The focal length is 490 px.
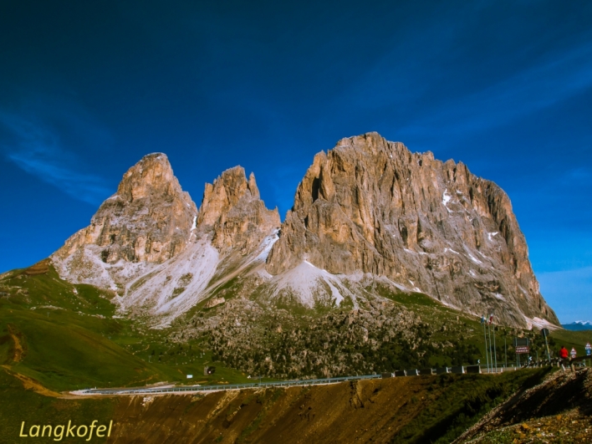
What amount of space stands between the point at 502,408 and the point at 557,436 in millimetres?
12126

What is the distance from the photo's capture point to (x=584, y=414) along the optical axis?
22337mm

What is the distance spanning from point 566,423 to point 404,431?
19.2 meters

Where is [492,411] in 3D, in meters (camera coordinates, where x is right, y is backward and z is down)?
(13.54, -33.37, 13.04)

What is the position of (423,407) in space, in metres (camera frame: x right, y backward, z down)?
(11.02, -41.97, 16.04)

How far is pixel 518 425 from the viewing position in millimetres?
23600

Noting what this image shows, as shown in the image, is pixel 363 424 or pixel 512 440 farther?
pixel 363 424

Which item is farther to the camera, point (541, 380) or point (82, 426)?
point (82, 426)

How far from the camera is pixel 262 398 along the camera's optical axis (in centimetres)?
6237

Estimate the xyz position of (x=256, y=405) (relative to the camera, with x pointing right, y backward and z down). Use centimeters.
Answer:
(-503, -6168, 2331)

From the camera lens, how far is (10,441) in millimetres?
75670

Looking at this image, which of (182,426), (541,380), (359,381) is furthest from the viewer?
(182,426)

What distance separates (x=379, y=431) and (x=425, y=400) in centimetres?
497

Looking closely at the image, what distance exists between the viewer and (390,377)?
172 feet

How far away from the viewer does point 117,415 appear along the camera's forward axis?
257ft

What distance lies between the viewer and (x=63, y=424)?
261 feet

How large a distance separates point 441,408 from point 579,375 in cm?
1450

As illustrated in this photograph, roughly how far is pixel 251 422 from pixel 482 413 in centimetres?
3222

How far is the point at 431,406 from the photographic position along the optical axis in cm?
4128

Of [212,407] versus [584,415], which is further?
[212,407]

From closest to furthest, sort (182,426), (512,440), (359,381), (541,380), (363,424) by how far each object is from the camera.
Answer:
(512,440) < (541,380) < (363,424) < (359,381) < (182,426)

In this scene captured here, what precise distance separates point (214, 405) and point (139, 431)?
46.4 ft

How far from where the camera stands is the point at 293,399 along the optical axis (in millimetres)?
58909
